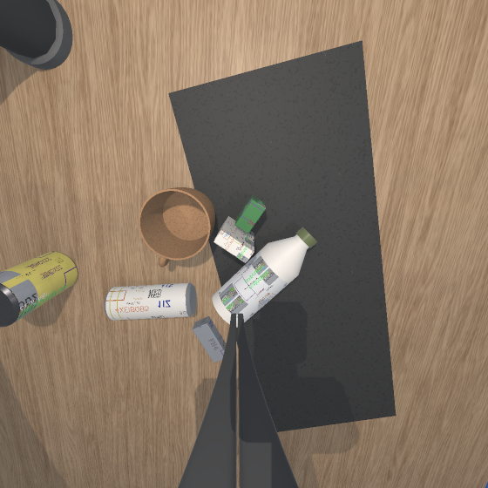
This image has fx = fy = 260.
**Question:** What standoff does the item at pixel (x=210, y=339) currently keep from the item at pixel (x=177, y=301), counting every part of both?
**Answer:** 27 mm

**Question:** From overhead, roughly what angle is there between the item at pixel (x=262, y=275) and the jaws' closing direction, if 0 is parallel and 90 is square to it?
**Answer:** 46 deg

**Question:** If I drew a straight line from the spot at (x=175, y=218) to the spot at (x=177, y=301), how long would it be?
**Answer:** 127 mm

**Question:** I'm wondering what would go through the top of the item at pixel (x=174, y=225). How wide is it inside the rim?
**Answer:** 87 mm

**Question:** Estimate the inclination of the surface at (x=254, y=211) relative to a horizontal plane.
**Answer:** 0 deg

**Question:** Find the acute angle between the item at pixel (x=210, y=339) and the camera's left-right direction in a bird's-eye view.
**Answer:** 63 deg

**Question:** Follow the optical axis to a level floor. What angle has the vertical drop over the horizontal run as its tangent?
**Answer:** 74 deg

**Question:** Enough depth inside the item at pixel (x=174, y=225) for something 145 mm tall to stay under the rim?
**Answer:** No

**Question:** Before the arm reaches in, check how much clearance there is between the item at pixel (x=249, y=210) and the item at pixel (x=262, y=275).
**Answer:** 36 mm

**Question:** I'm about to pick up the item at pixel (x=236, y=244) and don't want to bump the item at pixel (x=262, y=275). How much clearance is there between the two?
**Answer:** 17 mm

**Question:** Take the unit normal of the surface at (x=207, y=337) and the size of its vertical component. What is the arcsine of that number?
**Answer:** 90 deg

